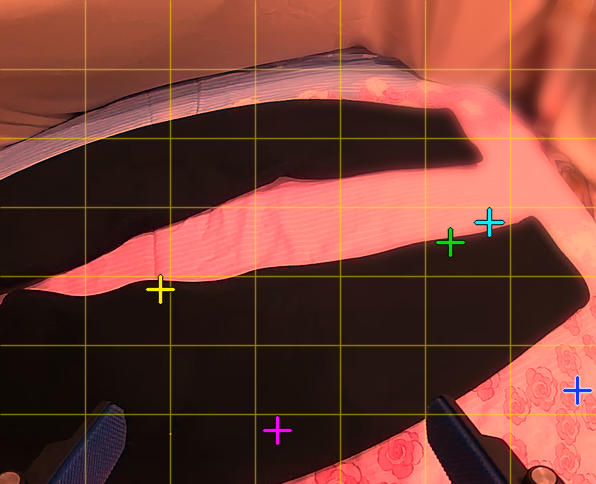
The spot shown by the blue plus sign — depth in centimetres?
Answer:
approximately 23.0 cm
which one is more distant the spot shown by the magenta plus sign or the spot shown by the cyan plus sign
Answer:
the spot shown by the cyan plus sign
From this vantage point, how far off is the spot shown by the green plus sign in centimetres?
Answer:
approximately 32.4 cm
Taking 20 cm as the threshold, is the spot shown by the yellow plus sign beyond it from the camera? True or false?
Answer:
true
